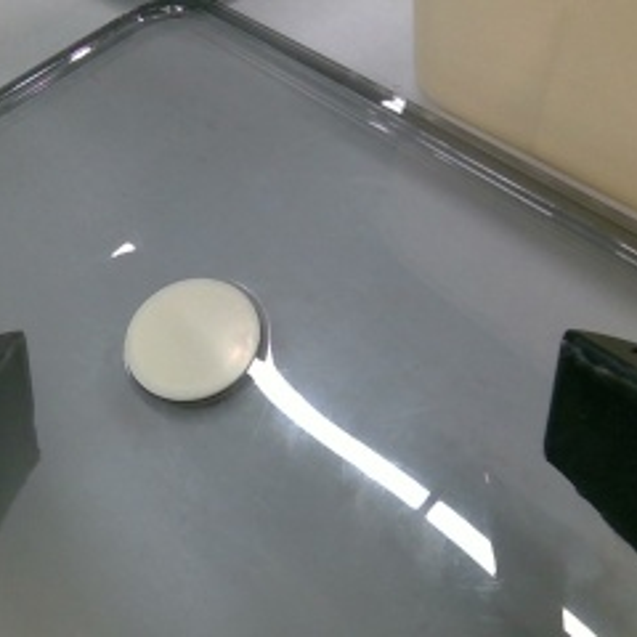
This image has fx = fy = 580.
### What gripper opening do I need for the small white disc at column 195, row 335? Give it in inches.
My estimate is 1.4 inches.

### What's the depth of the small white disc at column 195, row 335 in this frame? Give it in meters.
Depth: 0.147 meters.

